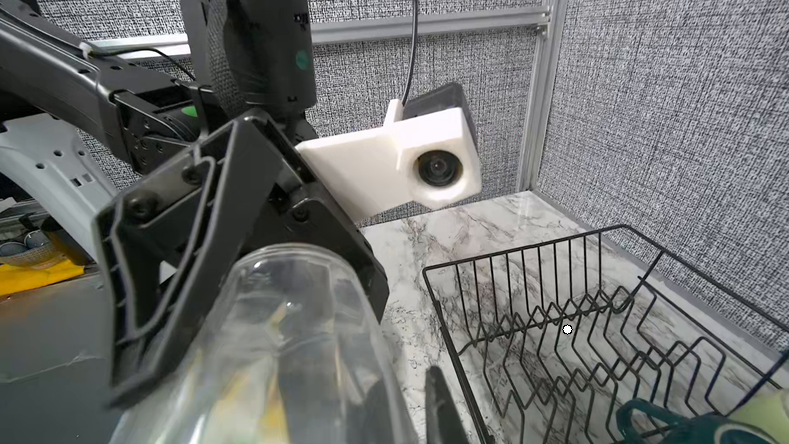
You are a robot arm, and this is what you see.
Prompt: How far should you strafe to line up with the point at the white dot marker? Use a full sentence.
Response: Centering the tool tip on the point at the white dot marker calls for a sideways translation of 9.7 inches right.

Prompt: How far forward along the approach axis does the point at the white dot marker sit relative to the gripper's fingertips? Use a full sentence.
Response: The along-axis distance from the fingertips to the point at the white dot marker works out to 10.3 inches.

